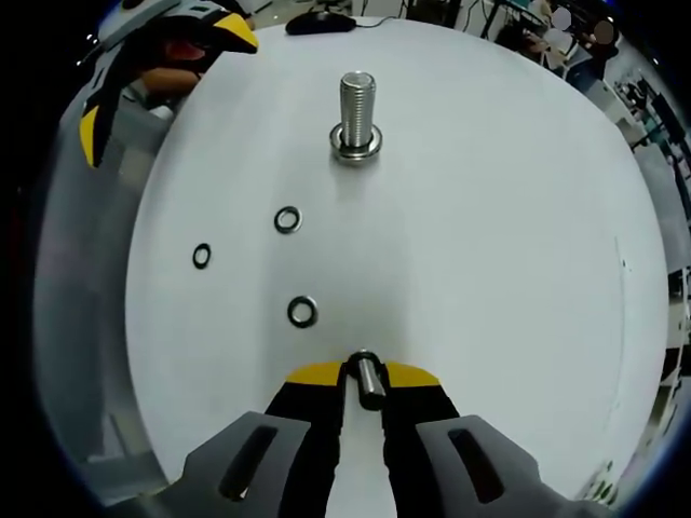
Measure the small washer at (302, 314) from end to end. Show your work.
Physical size ≈ 1.9 cm
Opposite edges: (302, 296), (302, 327)
Size in pixels = 327 - 296 = 31 px
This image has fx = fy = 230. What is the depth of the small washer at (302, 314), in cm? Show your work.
Depth = focal length · physical size / size in pixels = 230 · 1.9 / 31 = 14.1 cm
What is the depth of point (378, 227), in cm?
14.2
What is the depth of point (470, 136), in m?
0.159
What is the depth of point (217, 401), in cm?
11.9
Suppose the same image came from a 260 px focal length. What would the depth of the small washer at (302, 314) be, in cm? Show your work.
Depth = focal length · physical size / size in pixels = 260 · 1.9 / 31 = 15.9 cm
